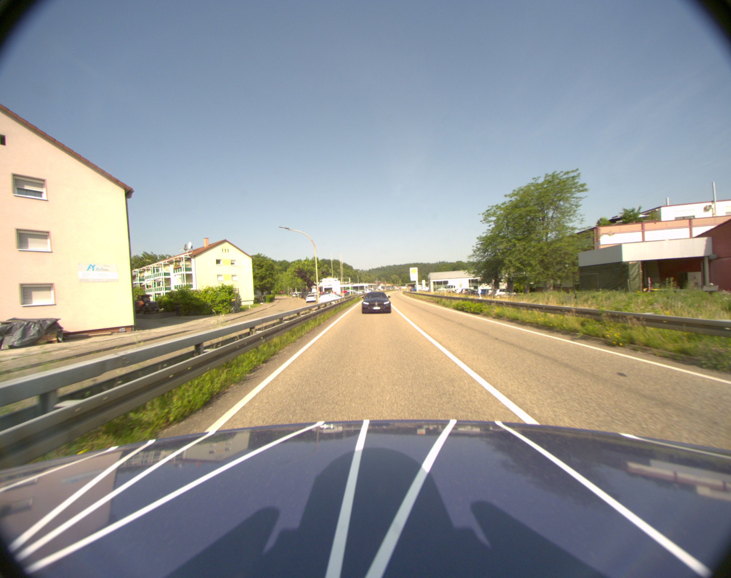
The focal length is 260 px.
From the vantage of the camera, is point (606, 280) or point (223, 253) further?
point (223, 253)

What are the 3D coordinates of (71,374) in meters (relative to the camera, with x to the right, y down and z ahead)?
(-8.37, 2.35, 7.27)

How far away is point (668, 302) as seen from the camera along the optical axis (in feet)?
46.6

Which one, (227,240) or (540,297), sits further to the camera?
(227,240)

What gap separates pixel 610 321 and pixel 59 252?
23.2 m

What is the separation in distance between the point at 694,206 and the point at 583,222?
21394mm

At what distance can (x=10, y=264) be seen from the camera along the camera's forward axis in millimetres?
11997

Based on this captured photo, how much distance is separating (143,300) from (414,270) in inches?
2189

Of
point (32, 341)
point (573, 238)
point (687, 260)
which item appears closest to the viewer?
point (32, 341)

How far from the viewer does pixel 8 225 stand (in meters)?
12.0

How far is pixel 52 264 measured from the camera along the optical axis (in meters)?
13.0

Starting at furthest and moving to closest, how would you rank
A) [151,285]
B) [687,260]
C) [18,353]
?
[151,285], [687,260], [18,353]

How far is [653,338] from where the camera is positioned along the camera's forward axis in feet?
19.6

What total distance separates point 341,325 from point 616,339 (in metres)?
9.60

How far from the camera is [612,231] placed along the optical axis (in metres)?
35.8

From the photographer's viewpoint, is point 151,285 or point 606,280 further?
point 151,285

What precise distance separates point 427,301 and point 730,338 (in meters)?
26.8

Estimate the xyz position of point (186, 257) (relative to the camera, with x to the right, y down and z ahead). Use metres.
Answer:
(-29.42, -5.52, 41.77)

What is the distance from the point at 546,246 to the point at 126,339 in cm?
4099

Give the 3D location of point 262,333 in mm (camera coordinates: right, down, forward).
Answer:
(-2858, 1147, 7064)

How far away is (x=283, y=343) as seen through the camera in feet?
24.8

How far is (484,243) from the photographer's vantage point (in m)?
49.0

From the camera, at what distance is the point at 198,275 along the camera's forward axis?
1586 inches
